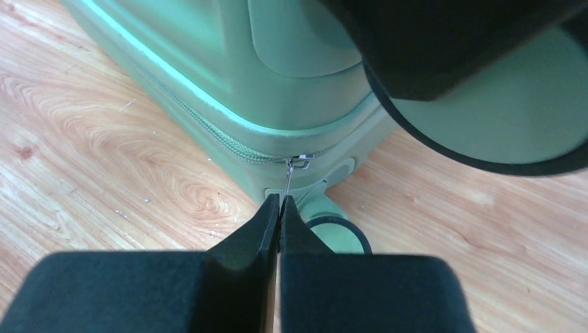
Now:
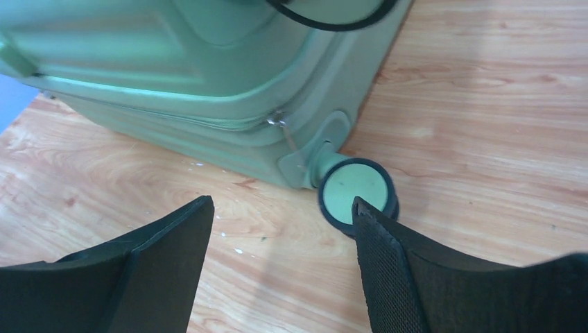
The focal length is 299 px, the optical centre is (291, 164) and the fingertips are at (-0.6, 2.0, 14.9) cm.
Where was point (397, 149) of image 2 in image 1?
[457, 210]
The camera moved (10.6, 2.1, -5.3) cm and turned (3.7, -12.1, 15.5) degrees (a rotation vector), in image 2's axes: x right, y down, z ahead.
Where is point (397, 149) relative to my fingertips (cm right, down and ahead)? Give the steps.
In image 1: (457, 210)
Lens distortion: small
Without the rotation = (457, 210) rotated by (-3.7, 12.1, -15.5) degrees = (564, 175)
Disparity in x = 564 - 397 = 167 px
Pixels from centre = 564 - 291 = 273 px
Depth = (focal length · move right - pixels from centre · move ahead) / disparity = (299 · 10.6 - 273 · (-5.3)) / 167 = (3169.4 - (-1446.9)) / 167 = 4616.3 / 167 = 27.6 cm
Right of the camera = (x - centre x) · depth / focal length = (397 - 291) · 27.6 / 299 = 9.8 cm
Down from the camera = (y - centre y) · depth / focal length = (149 - 164) · 27.6 / 299 = -1.4 cm
From the fingertips = (right, down, depth) - fingertips = (9.8, -1.4, 27.6) - (-0.6, 2.0, 14.9) = (10.4, -3.4, 12.7) cm
Would closing now pinch that exact spot? no
